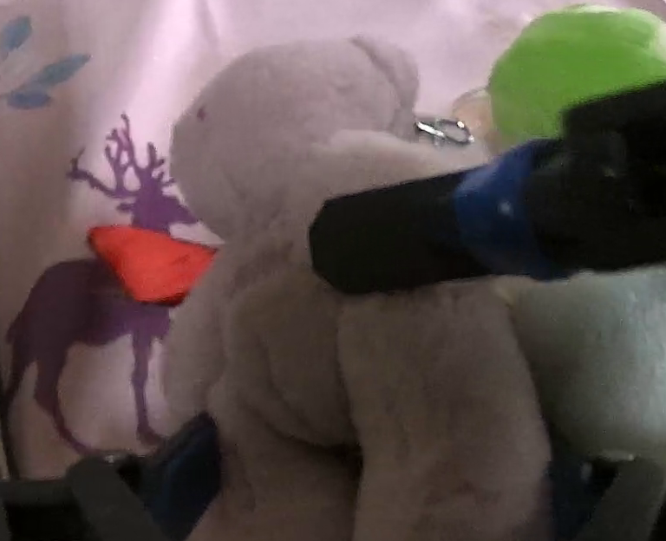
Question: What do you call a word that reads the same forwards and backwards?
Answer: A palindrome

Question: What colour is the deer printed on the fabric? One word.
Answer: Purple

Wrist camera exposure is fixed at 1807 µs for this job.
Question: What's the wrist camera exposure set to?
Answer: It's fixed at 1807 µs.

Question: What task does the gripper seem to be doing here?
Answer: It seems to be picking up or handling a plush toy.

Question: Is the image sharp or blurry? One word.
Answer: Blurry

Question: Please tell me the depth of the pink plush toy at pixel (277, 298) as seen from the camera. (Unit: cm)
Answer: 13.3

